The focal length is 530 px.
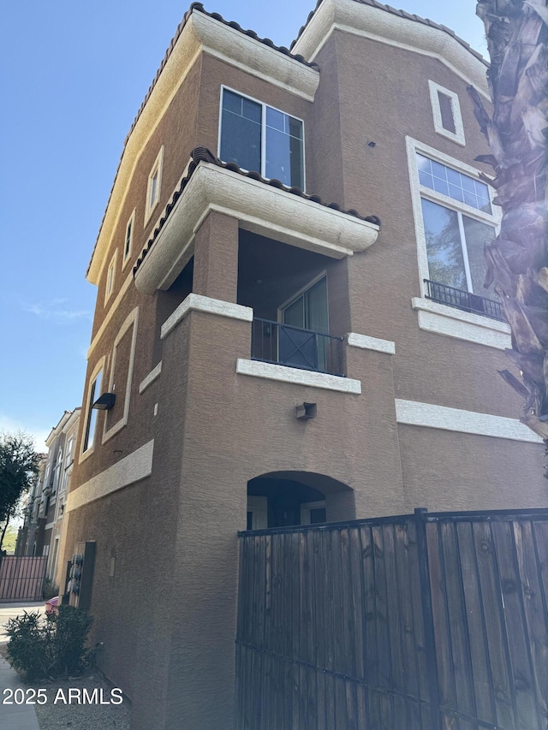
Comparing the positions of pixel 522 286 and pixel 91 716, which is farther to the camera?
pixel 91 716

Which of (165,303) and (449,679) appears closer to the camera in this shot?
(449,679)

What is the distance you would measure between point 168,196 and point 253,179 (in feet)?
11.9

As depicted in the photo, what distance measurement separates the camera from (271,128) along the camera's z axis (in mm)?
10438

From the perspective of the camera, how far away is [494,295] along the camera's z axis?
1046cm

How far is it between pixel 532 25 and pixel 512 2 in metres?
0.43

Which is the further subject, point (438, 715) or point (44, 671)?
point (44, 671)

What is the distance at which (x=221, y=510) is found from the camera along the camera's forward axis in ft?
20.5

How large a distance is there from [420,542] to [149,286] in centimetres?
752

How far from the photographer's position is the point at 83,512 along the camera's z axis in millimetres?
13344

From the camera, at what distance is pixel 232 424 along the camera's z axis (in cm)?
661

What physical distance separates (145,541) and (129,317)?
597cm

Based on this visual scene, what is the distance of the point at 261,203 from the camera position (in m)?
7.72

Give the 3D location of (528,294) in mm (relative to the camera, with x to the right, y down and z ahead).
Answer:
(1741, -480, 3643)

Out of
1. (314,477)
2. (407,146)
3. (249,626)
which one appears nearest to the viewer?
(249,626)

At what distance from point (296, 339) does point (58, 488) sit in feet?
81.0

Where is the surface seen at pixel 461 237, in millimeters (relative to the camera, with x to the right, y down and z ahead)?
(3783, -2568, 10727)

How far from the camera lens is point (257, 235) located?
8422mm

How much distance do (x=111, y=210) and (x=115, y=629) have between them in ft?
39.2

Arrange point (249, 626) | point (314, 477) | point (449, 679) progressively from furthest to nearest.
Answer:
1. point (314, 477)
2. point (249, 626)
3. point (449, 679)

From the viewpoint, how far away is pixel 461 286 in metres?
10.2

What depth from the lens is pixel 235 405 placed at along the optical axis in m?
6.72

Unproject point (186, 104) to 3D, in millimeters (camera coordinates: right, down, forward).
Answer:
(-1729, -5128, 10500)
